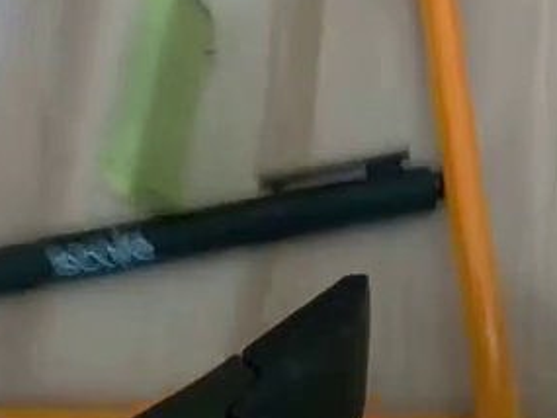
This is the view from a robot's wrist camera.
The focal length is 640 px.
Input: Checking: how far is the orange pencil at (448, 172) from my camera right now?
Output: 0.124 m
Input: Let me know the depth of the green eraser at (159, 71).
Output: 0.122 m
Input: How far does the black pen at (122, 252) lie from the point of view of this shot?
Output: 0.129 m
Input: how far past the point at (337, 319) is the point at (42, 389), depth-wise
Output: 0.050 m
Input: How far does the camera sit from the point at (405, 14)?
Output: 0.133 m
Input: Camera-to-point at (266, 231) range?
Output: 0.126 m
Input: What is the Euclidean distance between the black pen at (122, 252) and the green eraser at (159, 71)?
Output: 0.035 m
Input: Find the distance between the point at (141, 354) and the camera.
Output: 0.133 m
